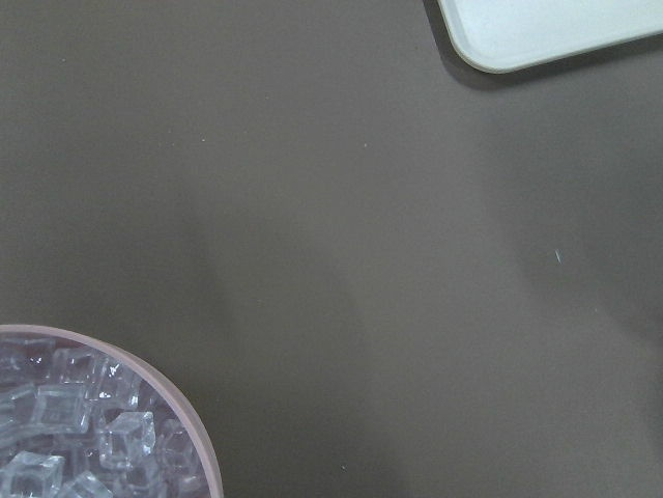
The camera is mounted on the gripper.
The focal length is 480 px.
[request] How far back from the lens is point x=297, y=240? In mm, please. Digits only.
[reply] 328
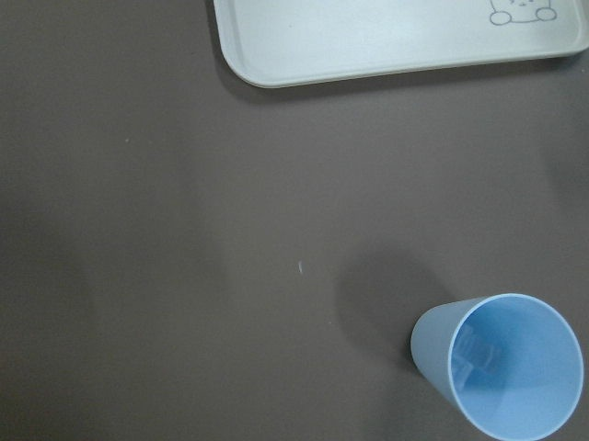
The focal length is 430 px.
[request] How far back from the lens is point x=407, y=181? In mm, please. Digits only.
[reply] 322
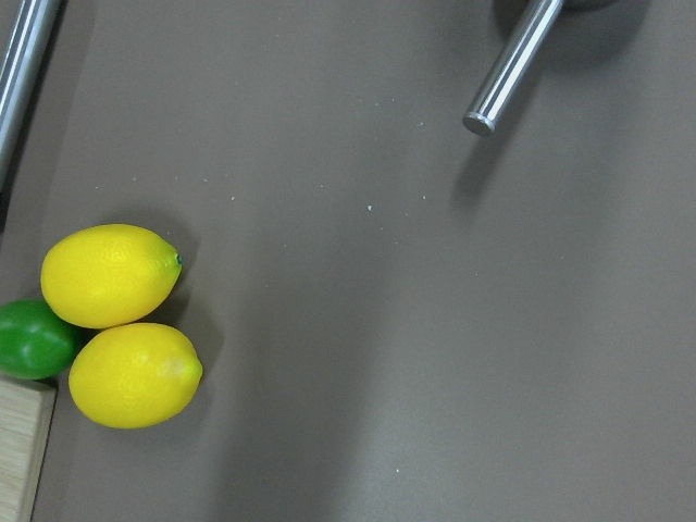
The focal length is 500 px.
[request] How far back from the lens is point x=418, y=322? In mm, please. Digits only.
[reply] 335
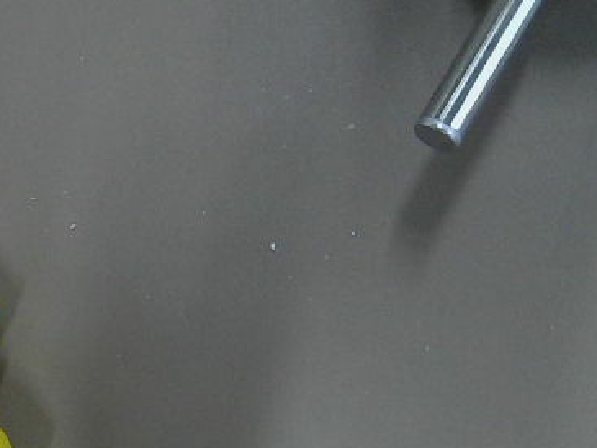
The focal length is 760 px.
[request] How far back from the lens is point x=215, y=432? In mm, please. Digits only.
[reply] 343
